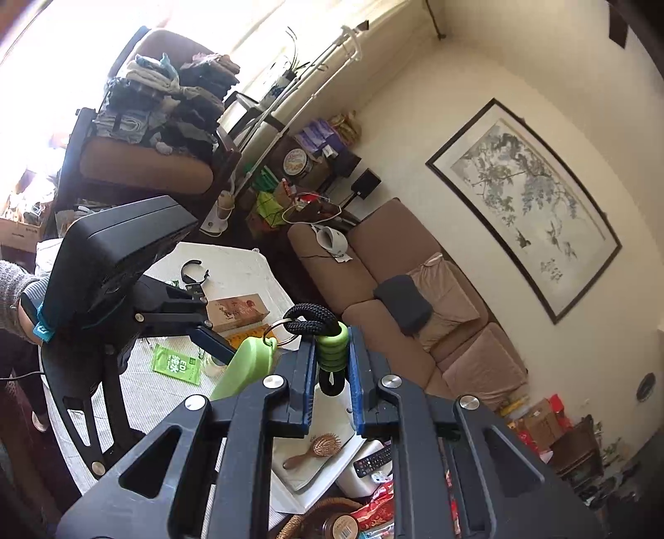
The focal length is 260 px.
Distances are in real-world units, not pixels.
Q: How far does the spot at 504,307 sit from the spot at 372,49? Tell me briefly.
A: Around 2.35 metres.
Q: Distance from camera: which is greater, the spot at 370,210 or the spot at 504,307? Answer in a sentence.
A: The spot at 370,210 is further.
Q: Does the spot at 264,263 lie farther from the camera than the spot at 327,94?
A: no
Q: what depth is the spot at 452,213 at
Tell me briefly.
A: Estimated at 1.85 metres.
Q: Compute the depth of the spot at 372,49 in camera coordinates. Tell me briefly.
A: About 1.52 metres from the camera.
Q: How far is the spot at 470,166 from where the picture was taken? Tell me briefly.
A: Estimated at 1.76 metres.
